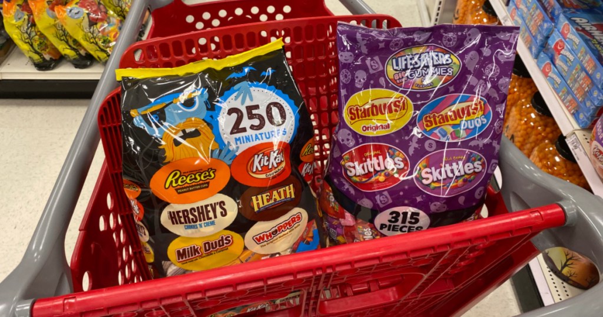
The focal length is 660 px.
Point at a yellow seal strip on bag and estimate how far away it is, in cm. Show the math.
Position in the image: (199, 64)
Edge pixels: (118, 79), (281, 47)
Span in pixels = sqrt((281 - 118)**2 + (79 - 47)**2) = 166 px
Actual span ~ 29.5 cm
Depth = focal length * actual span / span in pixels = 660 * 29.5 / 166 = 117.3 cm
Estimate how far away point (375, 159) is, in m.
1.18
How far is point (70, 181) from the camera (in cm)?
109.7
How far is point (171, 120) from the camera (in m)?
1.08
